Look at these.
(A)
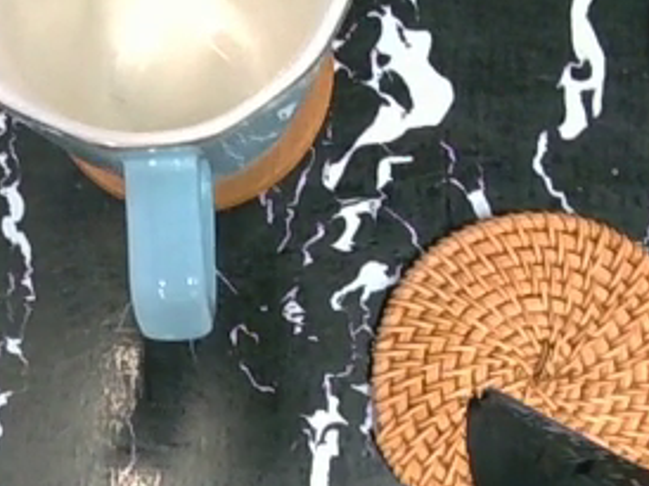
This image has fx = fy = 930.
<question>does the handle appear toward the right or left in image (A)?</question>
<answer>left</answer>
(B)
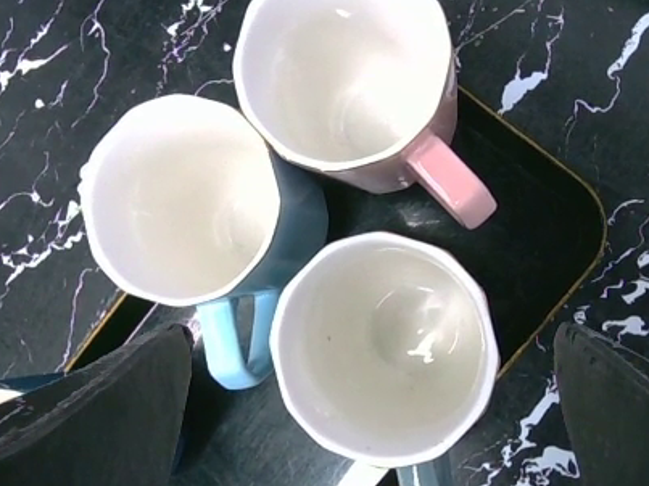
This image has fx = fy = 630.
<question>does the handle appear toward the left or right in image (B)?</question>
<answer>right</answer>
